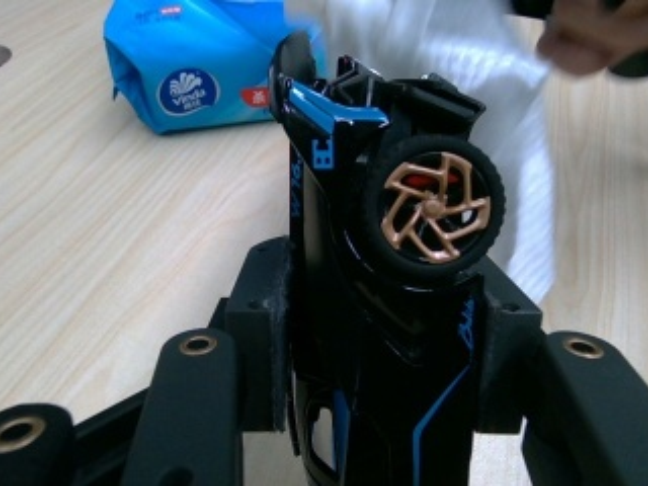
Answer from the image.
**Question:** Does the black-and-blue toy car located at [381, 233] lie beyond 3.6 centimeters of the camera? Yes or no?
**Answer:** Yes

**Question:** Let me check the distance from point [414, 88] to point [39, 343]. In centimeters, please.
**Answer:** Looks like 19.8 centimeters.

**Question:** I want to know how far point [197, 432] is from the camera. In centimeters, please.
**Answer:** Looks like 5.3 centimeters.

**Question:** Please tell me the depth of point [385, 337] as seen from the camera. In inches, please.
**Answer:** It's 3.1 inches away.

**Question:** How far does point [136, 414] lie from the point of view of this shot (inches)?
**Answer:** Close to 2.7 inches.

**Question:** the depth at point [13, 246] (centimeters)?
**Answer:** Depth: 23.0 centimeters.

